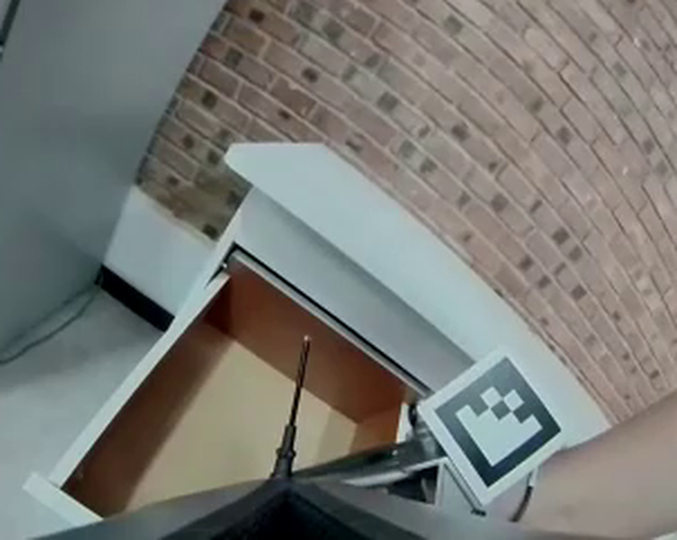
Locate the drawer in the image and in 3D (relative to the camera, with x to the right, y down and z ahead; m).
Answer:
(200, 413), at (-0.159, 0.167, 0.351)

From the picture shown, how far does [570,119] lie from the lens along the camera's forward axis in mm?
758

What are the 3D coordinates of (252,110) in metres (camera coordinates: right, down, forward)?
(-0.204, -0.400, 0.796)

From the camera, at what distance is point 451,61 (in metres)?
0.737

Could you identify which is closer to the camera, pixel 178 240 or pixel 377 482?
pixel 377 482

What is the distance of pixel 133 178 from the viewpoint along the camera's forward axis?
0.800 metres

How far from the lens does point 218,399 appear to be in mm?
376

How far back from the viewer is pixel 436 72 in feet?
2.456

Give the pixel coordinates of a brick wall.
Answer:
(586, 34)

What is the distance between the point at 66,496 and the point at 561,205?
1.068m

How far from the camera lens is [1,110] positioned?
30.5 cm

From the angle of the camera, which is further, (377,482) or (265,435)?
(265,435)

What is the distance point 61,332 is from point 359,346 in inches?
33.27

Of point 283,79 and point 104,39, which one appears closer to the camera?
point 104,39

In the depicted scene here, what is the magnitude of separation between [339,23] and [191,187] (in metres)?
0.555

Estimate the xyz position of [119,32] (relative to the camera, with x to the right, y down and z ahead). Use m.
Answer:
(-0.335, -0.401, 0.432)

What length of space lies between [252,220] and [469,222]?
69.1 centimetres

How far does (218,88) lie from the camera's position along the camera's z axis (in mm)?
777

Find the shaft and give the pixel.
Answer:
[294, 395]

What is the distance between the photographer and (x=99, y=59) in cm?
43.1
